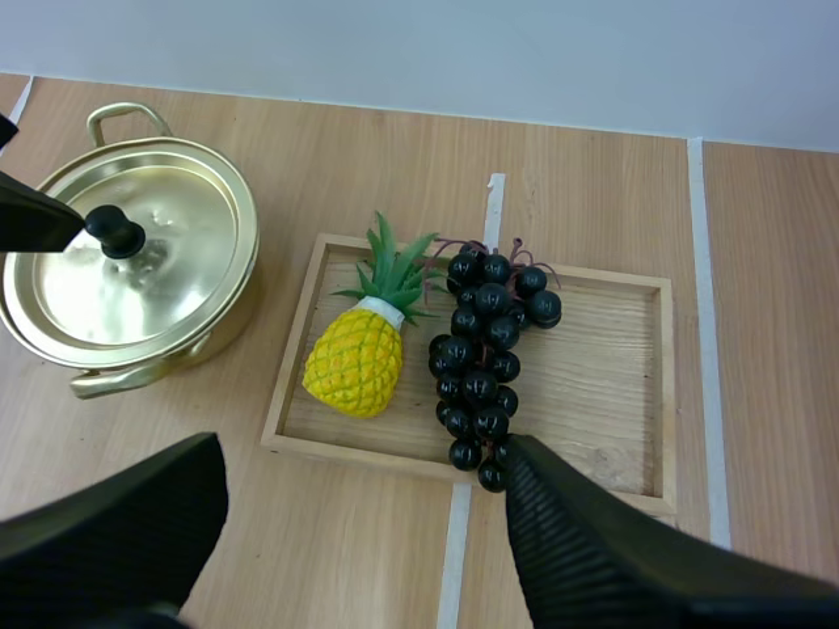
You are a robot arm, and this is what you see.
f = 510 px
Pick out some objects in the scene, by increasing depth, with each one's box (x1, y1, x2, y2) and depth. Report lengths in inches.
- yellow toy pineapple: [303, 214, 437, 418]; 11.8 in
- black grape bunch: [429, 238, 561, 493]; 12.3 in
- gold metal pot: [0, 102, 260, 398]; 12.3 in
- wooden tray: [262, 235, 675, 516]; 13.7 in

